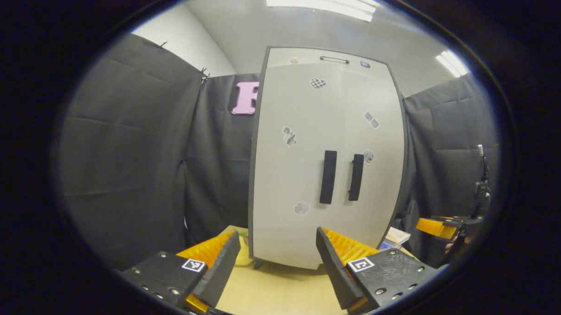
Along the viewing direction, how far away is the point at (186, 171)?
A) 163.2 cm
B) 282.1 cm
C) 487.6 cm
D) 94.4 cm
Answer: D
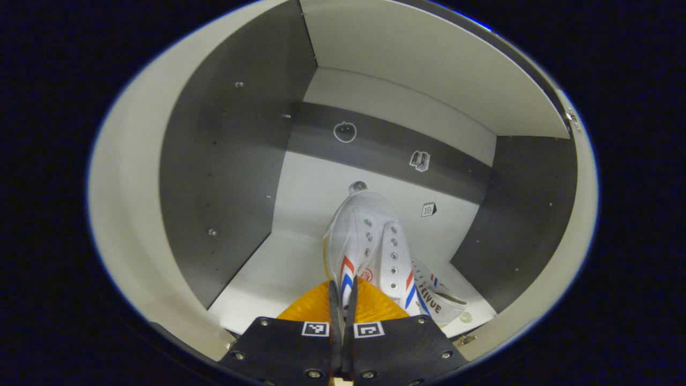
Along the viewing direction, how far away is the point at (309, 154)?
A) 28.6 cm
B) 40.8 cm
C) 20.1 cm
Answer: A
